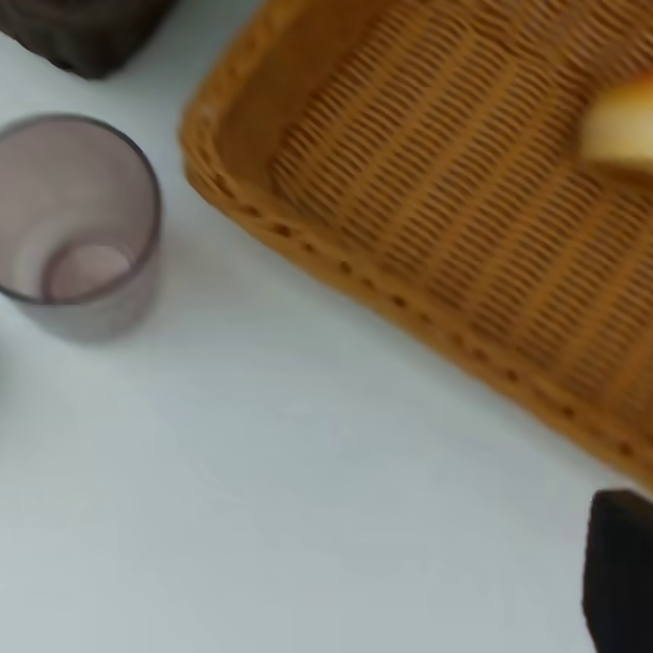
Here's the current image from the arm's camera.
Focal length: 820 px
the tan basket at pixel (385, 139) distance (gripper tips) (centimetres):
31
